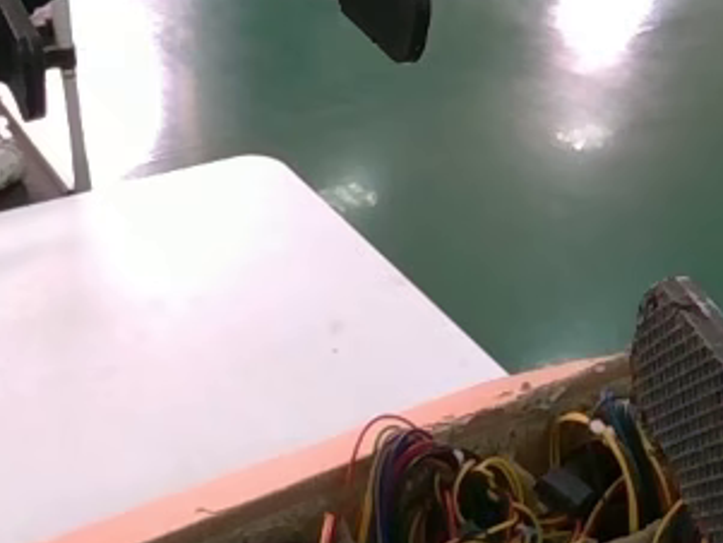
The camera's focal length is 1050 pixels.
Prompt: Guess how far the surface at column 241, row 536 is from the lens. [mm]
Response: Around 460 millimetres.

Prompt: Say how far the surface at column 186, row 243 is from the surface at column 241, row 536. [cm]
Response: 71.9 centimetres

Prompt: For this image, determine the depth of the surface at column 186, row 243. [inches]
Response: Somewhere near 45.2 inches.

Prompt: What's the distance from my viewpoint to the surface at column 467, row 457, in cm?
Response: The surface at column 467, row 457 sits about 50.2 centimetres away.

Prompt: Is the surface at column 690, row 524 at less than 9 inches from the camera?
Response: Nope.

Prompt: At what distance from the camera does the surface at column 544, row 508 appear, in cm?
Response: It's about 50.3 centimetres away.

